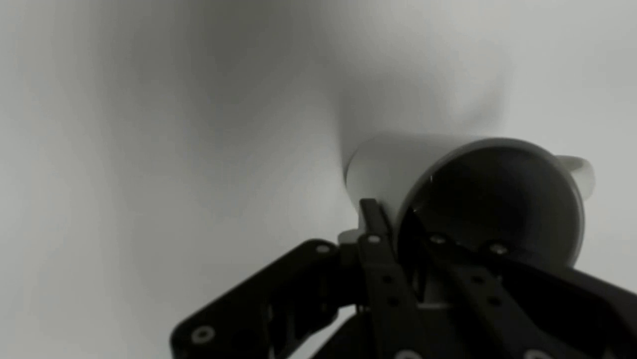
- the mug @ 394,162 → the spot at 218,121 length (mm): 146
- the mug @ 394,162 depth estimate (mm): 183
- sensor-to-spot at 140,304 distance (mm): 310
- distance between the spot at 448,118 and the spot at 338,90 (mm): 83
